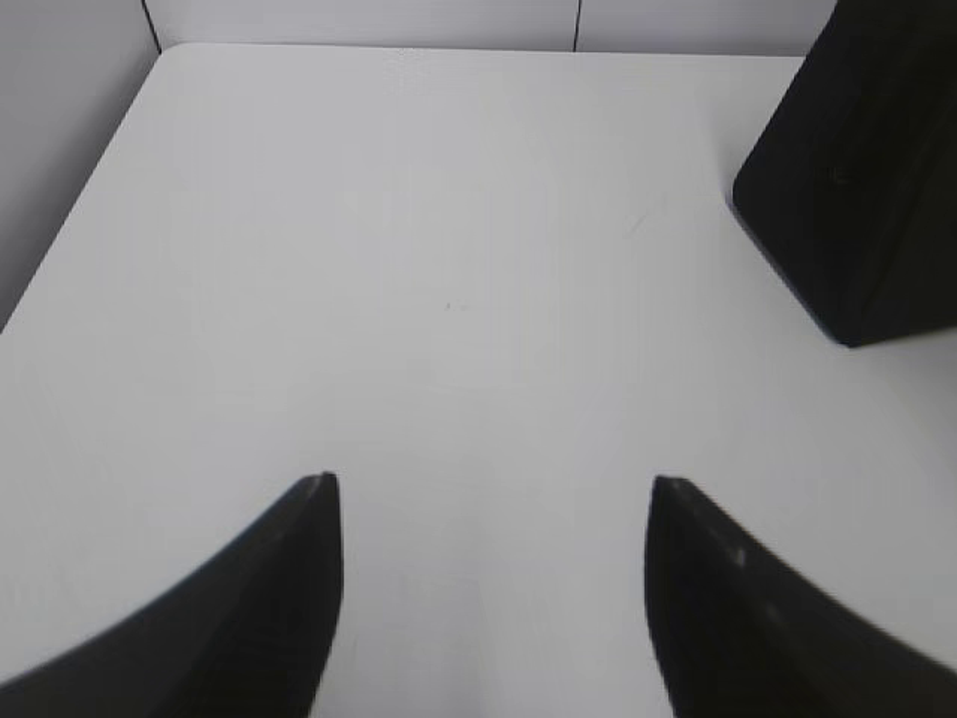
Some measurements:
Quick one: lateral offset from the jaws to the bag at pixel (868, 178)?
That's 217 millimetres right.

how far do the fingers have to go forward to get to the bag at pixel (868, 178)
Around 326 millimetres forward.

